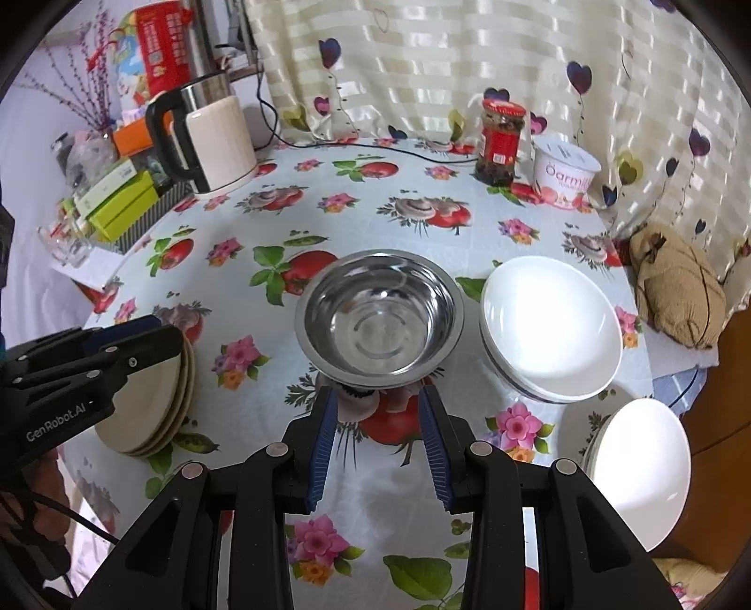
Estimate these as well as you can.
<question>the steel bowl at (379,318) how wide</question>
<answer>Around 12.6cm</answer>
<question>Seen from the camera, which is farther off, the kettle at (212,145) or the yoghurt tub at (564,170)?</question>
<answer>The kettle</answer>
